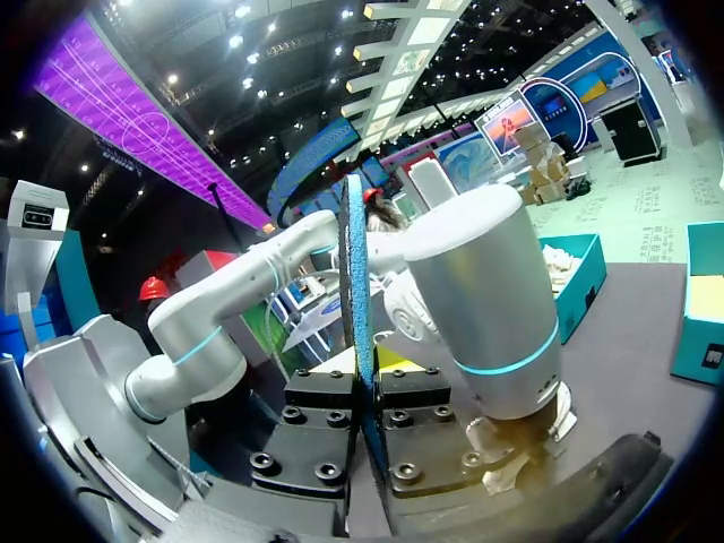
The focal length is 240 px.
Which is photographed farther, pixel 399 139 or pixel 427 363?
pixel 399 139

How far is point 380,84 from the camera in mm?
6156

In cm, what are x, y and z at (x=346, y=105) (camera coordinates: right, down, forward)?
(-69.0, -516.0, 681.1)

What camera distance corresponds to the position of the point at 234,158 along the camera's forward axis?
6417 mm

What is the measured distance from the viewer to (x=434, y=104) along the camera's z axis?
7.342 metres

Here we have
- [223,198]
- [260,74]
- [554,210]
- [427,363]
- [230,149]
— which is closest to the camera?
[427,363]

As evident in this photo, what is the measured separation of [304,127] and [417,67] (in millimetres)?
4318

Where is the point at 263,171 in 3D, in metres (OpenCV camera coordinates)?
(-3.797, -3.238, 7.738)

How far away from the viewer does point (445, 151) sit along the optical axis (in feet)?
24.574

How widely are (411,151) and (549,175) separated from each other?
591.0 centimetres

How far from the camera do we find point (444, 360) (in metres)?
0.683

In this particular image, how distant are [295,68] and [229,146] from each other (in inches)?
121.86

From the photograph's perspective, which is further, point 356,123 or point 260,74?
point 356,123

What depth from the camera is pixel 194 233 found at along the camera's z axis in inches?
246.07

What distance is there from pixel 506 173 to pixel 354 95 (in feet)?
17.647

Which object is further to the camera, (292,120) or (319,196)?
(319,196)

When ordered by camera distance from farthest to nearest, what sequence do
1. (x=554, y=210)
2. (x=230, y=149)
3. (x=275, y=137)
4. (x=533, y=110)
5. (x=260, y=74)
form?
(x=275, y=137), (x=230, y=149), (x=533, y=110), (x=260, y=74), (x=554, y=210)

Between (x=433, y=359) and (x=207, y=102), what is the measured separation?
21.607 ft

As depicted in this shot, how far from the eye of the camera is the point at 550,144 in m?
2.909

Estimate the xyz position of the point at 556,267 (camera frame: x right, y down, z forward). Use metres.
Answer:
(0.566, 0.022, 0.558)

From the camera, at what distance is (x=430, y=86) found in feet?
22.907

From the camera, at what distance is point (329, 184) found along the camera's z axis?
7.910 metres

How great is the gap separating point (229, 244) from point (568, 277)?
331.68 inches
